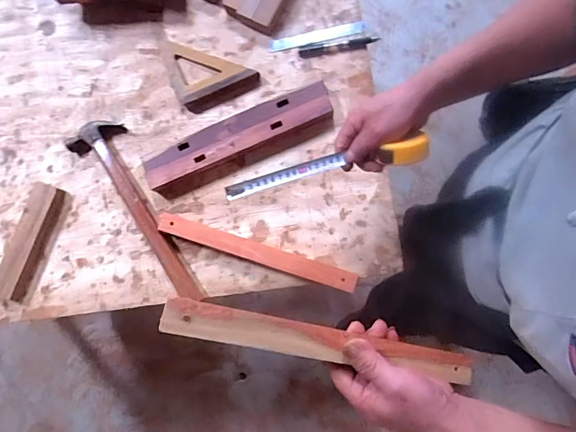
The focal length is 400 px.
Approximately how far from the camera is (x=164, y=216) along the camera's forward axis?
665 mm

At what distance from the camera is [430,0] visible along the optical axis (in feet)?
4.59

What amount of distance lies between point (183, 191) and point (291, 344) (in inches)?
15.32

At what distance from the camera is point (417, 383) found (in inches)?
14.30

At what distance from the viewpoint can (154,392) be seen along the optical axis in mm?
1376

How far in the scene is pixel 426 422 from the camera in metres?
0.35

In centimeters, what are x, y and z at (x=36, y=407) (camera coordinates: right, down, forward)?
(-87.2, 66.6, 138.5)

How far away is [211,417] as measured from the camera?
1371mm

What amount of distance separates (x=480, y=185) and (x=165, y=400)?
4.314 ft

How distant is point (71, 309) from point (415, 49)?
130.2cm

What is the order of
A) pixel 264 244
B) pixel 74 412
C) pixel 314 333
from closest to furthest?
pixel 314 333, pixel 264 244, pixel 74 412

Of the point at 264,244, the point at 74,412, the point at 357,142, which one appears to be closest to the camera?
the point at 357,142

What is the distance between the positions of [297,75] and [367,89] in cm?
12.0

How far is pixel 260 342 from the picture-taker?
14.26 inches

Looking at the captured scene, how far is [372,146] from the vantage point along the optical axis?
48.6 cm

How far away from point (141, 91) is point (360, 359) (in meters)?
0.58

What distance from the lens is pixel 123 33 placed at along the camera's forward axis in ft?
2.35

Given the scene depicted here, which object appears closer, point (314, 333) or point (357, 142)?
point (314, 333)

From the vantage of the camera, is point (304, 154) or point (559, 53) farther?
point (304, 154)

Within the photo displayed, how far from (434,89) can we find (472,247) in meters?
0.18

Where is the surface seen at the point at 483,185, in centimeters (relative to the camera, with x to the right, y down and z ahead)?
(21.2, -3.3, 43.2)

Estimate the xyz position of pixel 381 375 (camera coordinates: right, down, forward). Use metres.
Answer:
(0.085, 0.146, 0.365)

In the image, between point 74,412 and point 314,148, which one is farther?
point 74,412
